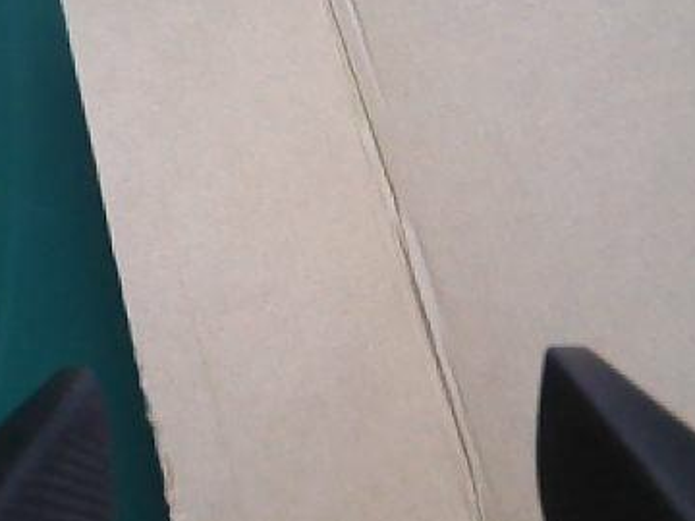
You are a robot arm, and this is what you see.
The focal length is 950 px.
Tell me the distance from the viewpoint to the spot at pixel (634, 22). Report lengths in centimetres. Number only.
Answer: 36.1
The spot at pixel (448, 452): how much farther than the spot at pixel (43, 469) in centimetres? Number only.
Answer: 22.9
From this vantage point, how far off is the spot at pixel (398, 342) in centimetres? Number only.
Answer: 33.5
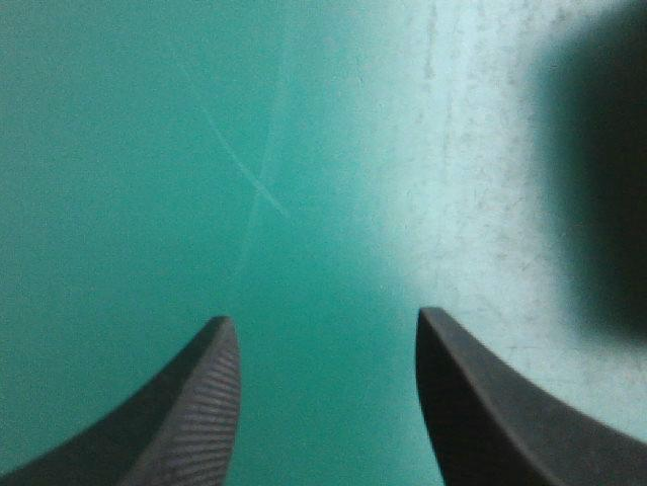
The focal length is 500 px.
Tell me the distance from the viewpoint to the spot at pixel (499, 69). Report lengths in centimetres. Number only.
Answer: 22.4
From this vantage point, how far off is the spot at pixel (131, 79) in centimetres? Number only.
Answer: 24.4
